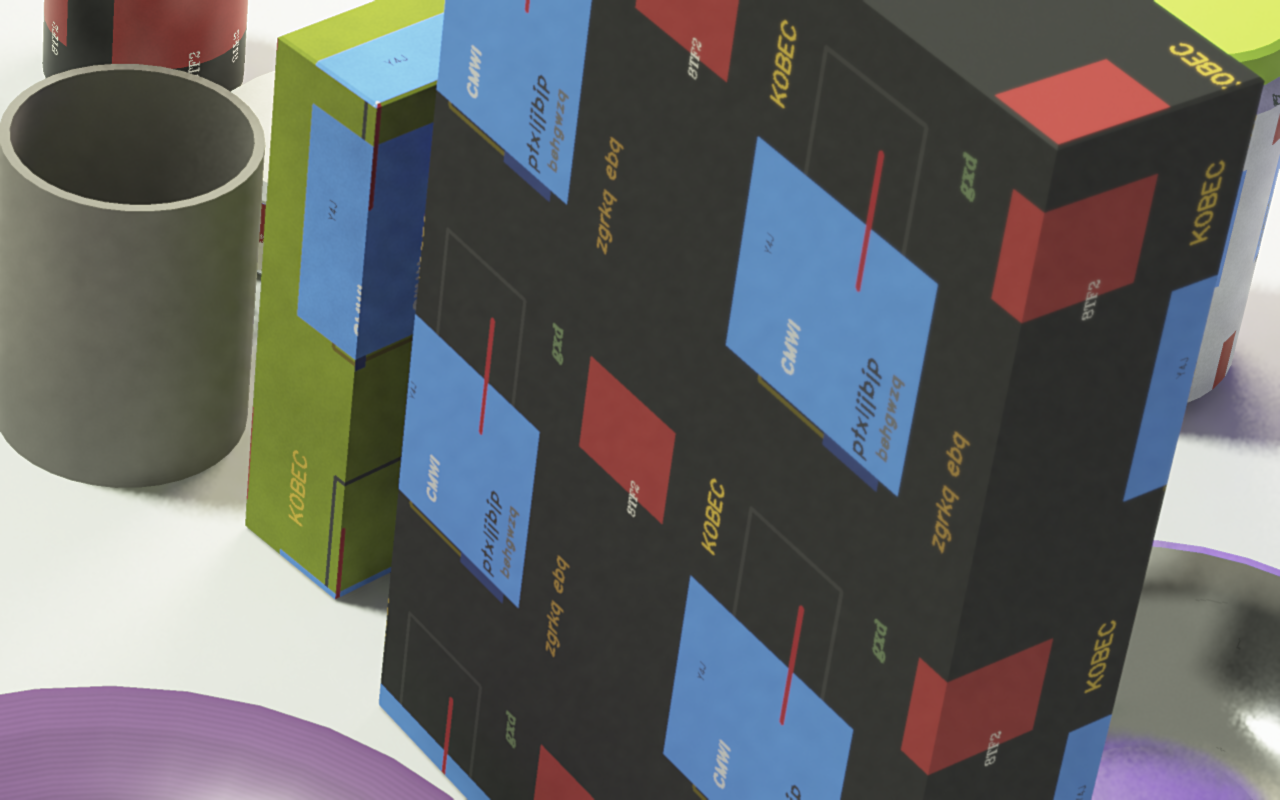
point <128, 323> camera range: 112.8cm
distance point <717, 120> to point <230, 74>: 45.6cm
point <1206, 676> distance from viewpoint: 112.8cm
